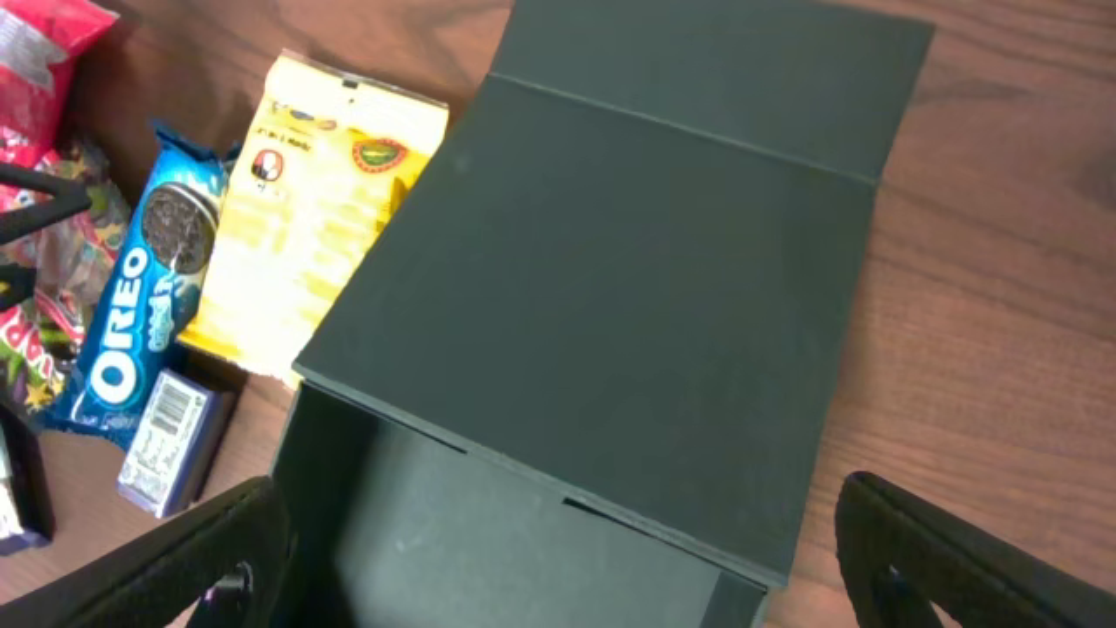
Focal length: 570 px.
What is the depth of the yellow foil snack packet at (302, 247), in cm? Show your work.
True size ≈ 16.8 cm
Edge pixels: (257, 372), (365, 79)
Apparent size = √((365 - 257)² + (372 - 79)²) = 312 px
Depth = focal length × true size / apparent size = 570 × 16.8 / 312 = 30.7 cm
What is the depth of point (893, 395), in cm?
25.6
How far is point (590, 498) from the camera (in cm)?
19.7
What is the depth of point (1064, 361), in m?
0.242
